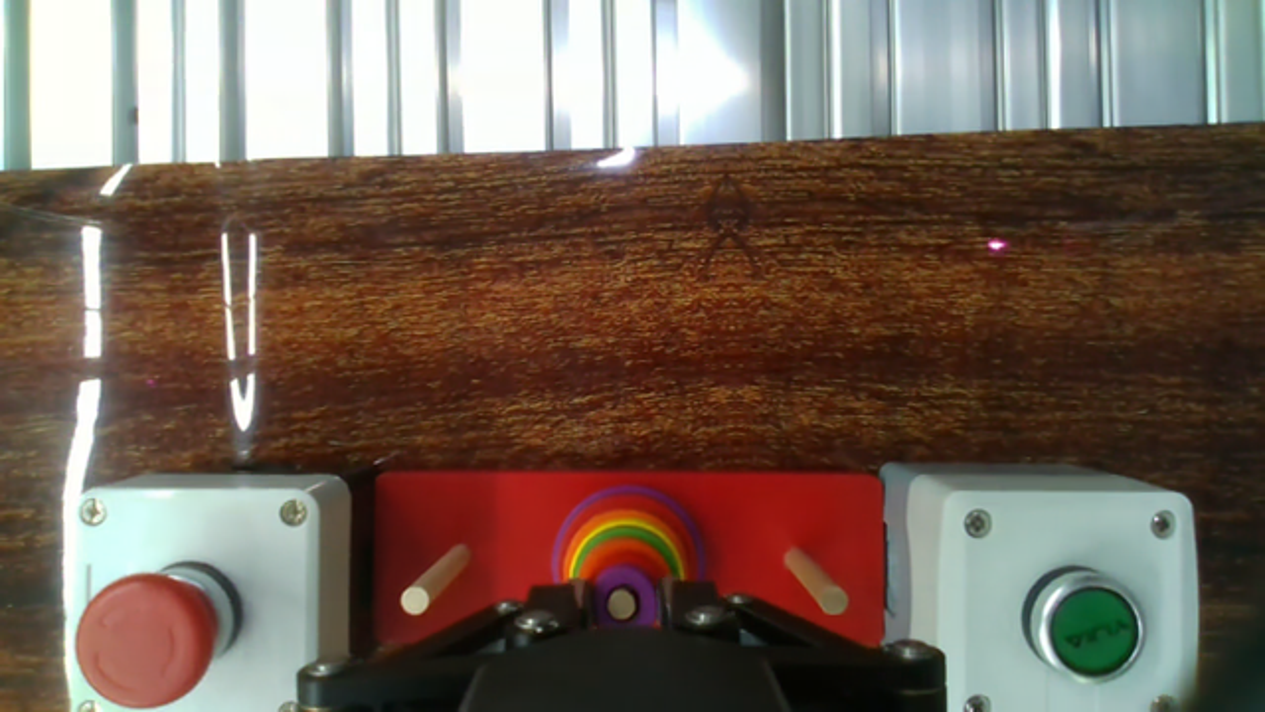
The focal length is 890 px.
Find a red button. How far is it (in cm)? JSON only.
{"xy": [147, 623], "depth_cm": 22.9}
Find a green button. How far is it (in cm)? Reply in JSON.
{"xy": [1096, 622], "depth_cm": 24.0}
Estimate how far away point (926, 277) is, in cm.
32.7
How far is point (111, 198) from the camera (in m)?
0.33
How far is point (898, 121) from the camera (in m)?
0.33
